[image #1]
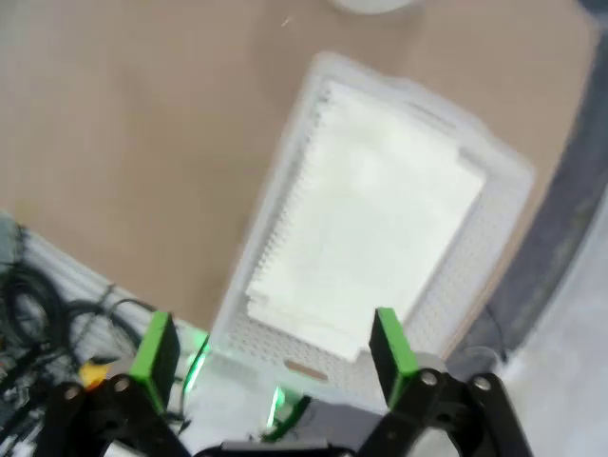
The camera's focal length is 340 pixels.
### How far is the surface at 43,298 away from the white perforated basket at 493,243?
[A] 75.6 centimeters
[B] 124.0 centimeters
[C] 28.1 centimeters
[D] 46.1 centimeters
[A]

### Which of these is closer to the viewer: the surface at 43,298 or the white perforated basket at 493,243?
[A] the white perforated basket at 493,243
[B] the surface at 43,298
[A]

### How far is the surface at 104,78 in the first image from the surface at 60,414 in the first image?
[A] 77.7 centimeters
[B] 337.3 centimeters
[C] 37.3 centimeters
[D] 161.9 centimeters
[C]

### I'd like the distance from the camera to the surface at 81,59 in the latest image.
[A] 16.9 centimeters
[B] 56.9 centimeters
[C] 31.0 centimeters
[C]

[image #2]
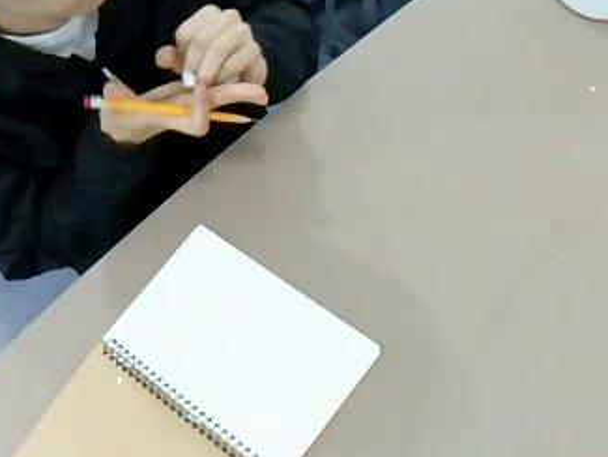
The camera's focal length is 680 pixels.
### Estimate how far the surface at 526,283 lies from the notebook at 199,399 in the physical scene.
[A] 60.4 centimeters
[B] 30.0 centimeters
[B]

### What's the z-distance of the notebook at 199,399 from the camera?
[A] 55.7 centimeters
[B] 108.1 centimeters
[A]

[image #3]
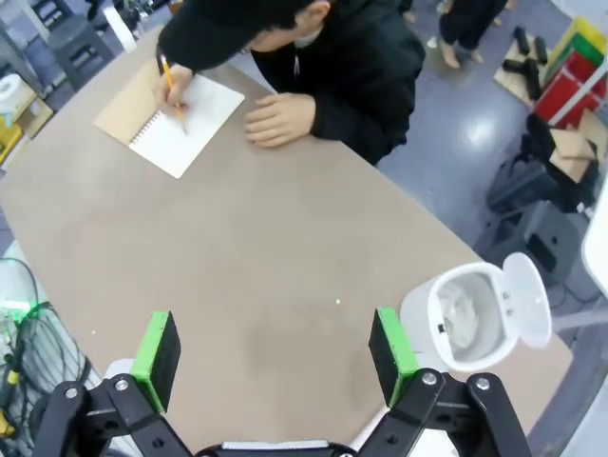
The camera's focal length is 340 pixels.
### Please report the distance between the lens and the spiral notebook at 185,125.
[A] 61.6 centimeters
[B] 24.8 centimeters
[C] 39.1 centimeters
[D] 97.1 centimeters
[A]

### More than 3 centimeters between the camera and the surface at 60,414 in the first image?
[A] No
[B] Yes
[B]

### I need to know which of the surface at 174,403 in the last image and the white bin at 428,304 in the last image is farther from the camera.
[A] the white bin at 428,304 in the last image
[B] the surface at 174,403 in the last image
[B]

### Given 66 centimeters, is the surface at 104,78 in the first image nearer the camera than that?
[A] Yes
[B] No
[A]

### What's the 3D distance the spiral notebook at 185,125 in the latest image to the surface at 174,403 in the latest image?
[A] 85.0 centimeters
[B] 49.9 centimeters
[B]

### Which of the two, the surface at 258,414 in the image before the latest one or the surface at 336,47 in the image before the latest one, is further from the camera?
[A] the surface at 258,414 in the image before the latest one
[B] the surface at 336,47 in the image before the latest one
[B]

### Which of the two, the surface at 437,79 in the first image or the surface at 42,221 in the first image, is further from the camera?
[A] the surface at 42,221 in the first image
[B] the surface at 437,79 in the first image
[A]

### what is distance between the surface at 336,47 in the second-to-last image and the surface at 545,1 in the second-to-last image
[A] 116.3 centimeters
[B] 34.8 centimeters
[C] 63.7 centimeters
[A]

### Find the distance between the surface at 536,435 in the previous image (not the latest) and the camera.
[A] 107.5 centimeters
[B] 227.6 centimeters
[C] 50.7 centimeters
[C]

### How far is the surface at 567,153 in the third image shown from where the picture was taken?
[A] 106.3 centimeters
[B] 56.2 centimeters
[A]

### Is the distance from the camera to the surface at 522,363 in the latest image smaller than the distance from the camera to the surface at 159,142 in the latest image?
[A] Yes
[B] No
[A]

